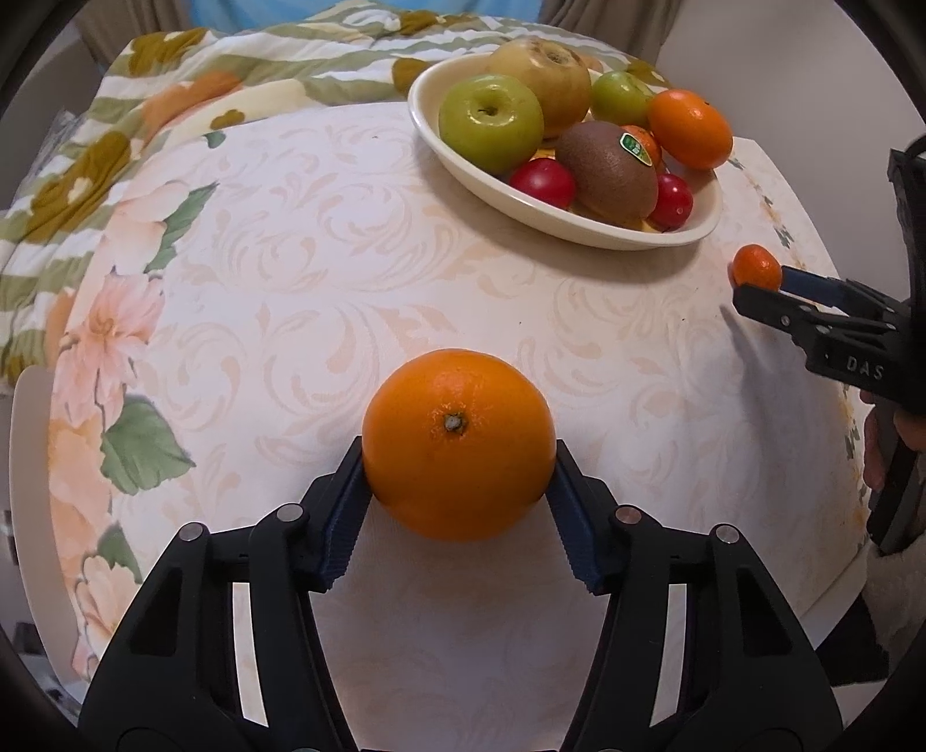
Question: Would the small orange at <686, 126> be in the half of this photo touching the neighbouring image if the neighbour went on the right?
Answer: yes

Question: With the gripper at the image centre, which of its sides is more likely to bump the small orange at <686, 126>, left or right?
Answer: right

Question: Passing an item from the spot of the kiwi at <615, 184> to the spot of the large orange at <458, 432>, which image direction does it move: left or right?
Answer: left

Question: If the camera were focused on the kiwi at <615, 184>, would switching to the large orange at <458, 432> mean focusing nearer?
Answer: yes

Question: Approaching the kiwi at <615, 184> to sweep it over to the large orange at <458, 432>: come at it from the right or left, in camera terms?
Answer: right

